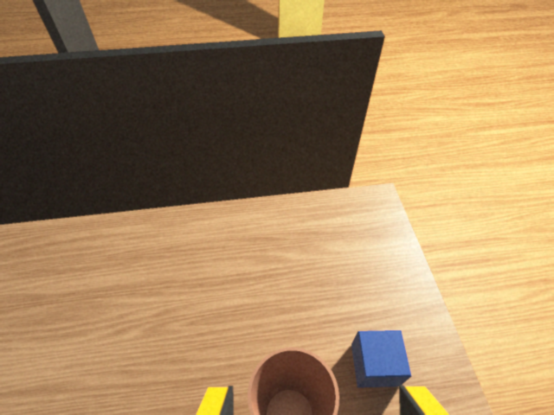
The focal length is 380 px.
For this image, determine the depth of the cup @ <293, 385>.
It's about 0.427 meters away.
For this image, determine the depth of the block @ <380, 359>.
It's about 0.417 meters away.
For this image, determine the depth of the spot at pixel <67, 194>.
It's about 0.824 meters away.
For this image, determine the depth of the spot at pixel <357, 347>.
It's about 0.437 meters away.
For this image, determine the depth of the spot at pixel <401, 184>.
It's about 1.604 meters away.
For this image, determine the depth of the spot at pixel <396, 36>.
It's about 2.329 meters away.
